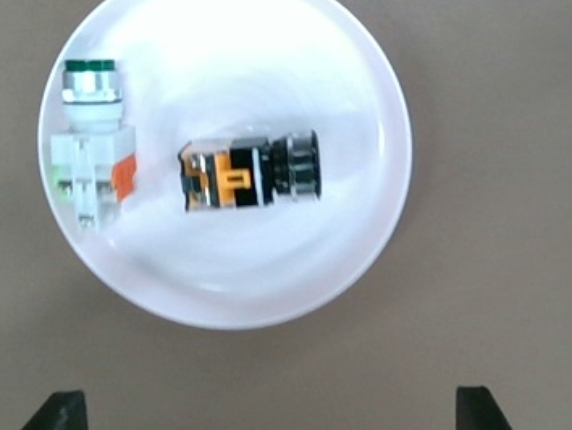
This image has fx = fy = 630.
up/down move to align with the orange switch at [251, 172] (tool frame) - up by 44 mm
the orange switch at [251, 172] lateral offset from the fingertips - left by 16 mm
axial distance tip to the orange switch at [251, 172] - 136 mm
